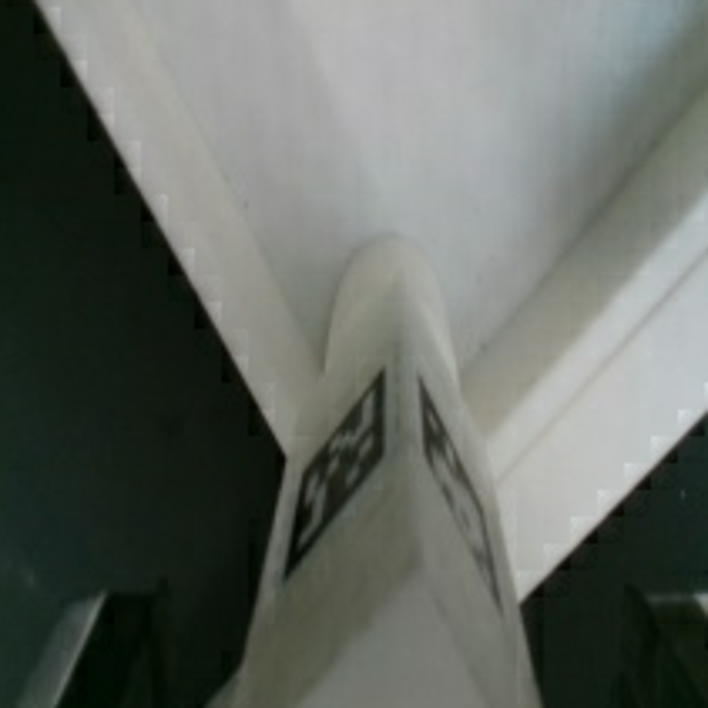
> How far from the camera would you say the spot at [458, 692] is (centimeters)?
Roughly 5.8 centimeters.
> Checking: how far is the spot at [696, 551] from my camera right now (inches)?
Roughly 6.5 inches.
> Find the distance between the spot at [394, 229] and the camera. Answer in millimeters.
Roughly 143 millimeters.
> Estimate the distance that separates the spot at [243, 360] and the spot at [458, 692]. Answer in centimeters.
Roughly 7.8 centimeters.
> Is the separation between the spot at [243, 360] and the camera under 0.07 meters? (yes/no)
No.
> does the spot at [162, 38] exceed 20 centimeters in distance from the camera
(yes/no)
No.
